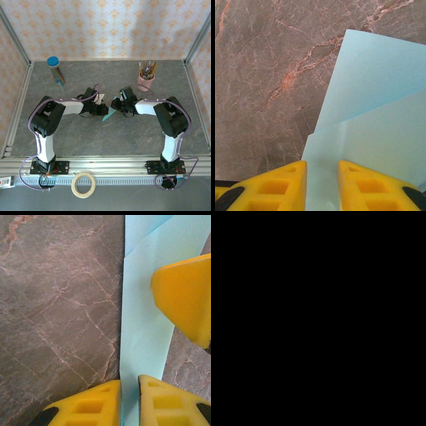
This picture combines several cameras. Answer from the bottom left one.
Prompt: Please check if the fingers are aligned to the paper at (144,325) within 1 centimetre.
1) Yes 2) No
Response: 2)

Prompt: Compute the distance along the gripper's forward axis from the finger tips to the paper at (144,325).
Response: 21 millimetres

